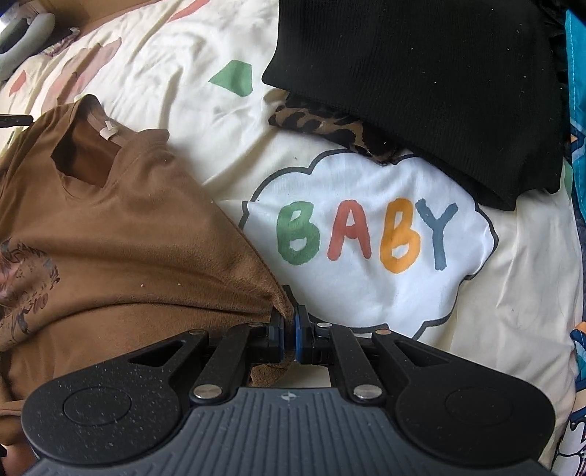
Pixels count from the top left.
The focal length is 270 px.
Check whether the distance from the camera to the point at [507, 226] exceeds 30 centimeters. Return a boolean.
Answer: False
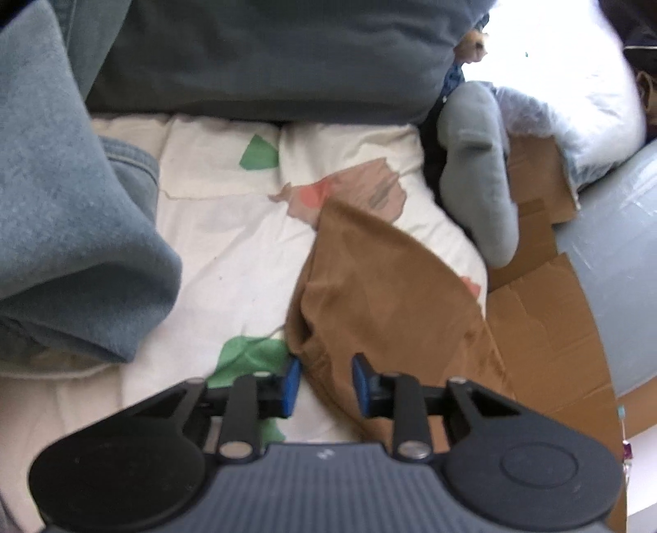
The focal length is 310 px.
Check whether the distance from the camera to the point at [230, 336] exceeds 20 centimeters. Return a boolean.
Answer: False
